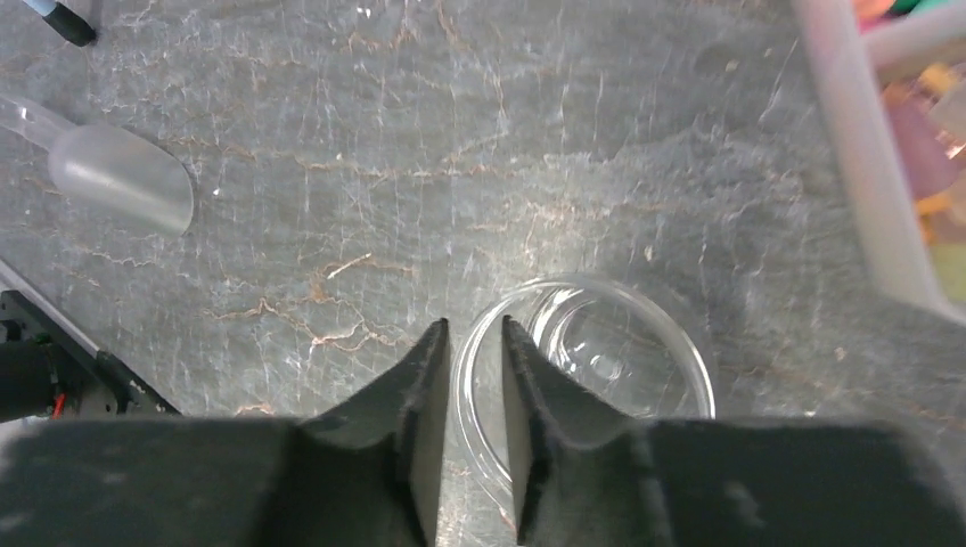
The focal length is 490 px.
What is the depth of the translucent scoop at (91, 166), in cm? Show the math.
Physical size ~ 5.5 cm
Edges: (77, 198), (109, 127)
Size in the image = sqrt((109 - 77)**2 + (198 - 127)**2) = 78 px
Distance = focal length * physical size / size in the image = 490 * 5.5 / 78 = 34.6 cm
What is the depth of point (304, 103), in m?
0.275
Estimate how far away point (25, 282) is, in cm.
44.3
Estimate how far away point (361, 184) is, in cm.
26.0
